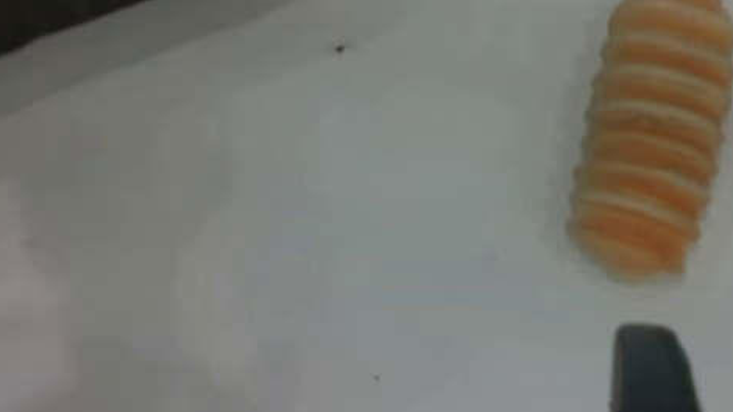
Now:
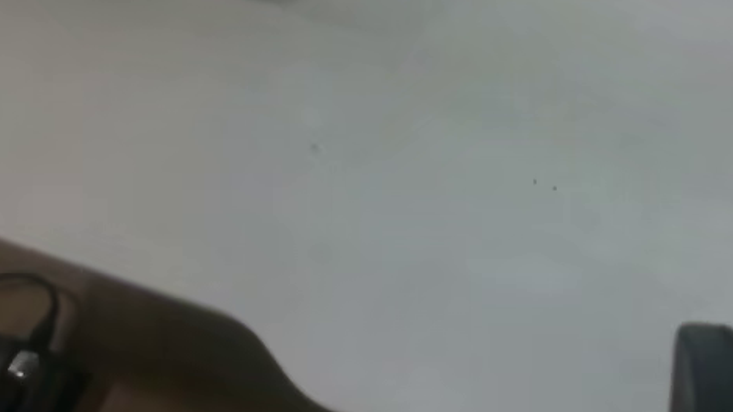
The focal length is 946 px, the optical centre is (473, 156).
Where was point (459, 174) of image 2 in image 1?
[527, 396]
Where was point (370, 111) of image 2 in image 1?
[430, 331]
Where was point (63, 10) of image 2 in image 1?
[123, 243]
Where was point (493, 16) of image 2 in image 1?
[552, 216]
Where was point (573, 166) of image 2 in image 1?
hidden
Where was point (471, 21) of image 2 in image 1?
[529, 223]
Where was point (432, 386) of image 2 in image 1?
out of view
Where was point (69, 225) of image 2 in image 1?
out of view
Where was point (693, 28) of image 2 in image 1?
out of view
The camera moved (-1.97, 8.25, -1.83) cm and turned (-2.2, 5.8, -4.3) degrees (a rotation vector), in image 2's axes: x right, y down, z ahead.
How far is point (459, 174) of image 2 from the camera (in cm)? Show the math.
In image 1: (527, 396)
Lens distortion: small
With the camera's turn undone = (527, 396) rotated by (2.2, -5.8, 4.3) degrees = (415, 358)
Parallax in y = 358 − 174 = 184 px
Pixels from centre = 358 − 156 = 202 px
Depth = (focal length × move down − pixels from centre × move ahead) / parallax = (946 × 8.25 − 202 × (-1.83)) / 184 = (7804.5 − (-369.66)) / 184 = 8174.16 / 184 = 44.4 cm
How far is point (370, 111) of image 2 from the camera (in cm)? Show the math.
In image 1: (430, 331)
Lens distortion: small
With the camera's turn undone = (430, 331) rotated by (2.2, -5.8, 4.3) degrees = (322, 288)
Parallax in y = 288 − 111 = 177 px
Pixels from centre = 288 − 156 = 132 px
Depth = (focal length × move down − pixels from centre × move ahead) / parallax = (946 × 8.25 − 132 × (-1.83)) / 177 = (7804.5 − (-241.56)) / 177 = 8046.06 / 177 = 45.5 cm
